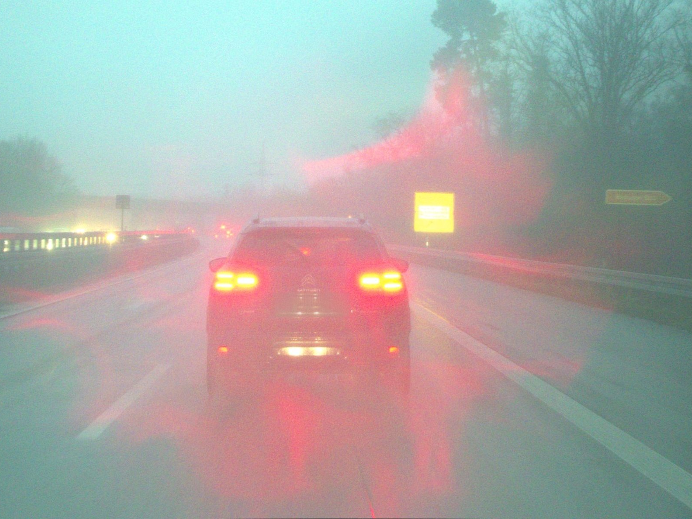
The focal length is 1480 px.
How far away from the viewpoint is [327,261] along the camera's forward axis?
38.8 ft

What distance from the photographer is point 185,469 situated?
11.7 meters

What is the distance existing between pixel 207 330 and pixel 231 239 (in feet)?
2.46

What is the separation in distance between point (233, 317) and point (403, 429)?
1.62 metres

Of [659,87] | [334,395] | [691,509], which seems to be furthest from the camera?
[659,87]

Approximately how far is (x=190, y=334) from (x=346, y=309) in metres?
1.26

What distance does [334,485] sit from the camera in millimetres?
11747

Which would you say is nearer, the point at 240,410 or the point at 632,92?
the point at 240,410

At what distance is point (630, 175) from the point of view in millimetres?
34495

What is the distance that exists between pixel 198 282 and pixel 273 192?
929 millimetres

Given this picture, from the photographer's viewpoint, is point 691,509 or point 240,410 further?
point 240,410

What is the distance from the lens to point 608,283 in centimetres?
3466

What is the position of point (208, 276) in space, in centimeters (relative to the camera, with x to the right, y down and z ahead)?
(-109, 14, 1183)

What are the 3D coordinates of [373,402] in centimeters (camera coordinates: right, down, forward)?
(21, 114, 1183)

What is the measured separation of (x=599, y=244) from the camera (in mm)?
34686

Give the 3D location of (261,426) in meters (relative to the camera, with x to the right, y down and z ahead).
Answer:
(-0.67, 1.31, 11.74)

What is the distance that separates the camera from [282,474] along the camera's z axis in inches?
460

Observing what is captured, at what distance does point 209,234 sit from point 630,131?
2401cm

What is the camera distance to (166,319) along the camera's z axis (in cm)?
1186

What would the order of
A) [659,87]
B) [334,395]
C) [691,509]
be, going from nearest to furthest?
[691,509] → [334,395] → [659,87]

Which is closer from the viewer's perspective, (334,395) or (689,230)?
(334,395)

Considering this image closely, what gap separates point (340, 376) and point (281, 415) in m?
0.57

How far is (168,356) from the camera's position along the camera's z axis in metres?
11.9
